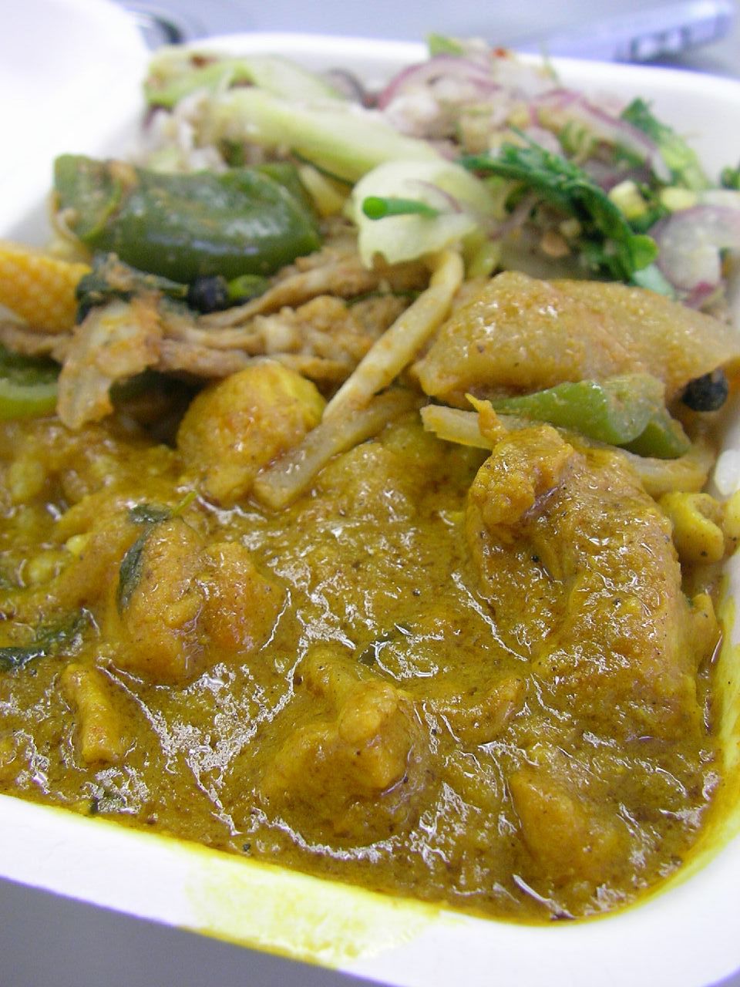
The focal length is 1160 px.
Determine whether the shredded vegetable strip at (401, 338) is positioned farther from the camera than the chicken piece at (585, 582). yes
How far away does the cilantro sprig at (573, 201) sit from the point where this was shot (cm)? It's 22.4 centimetres away.
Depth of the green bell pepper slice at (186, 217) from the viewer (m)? I'd say 0.225 metres.
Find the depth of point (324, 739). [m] About 0.159 metres from the camera.
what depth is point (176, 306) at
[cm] The depth is 21.9 centimetres.
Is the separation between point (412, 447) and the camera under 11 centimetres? no
